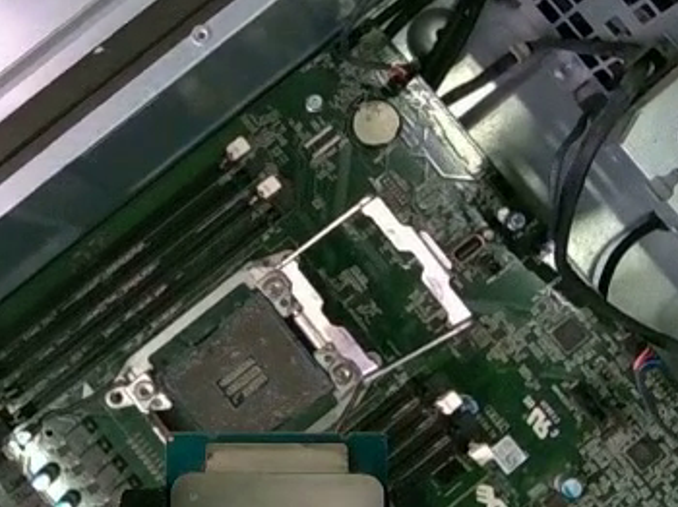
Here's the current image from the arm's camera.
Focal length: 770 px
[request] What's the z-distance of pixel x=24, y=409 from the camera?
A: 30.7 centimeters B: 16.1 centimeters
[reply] A
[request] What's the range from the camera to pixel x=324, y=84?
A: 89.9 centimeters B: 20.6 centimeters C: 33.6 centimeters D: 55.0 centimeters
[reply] C
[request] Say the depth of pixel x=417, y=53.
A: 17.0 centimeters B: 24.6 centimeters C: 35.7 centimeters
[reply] C
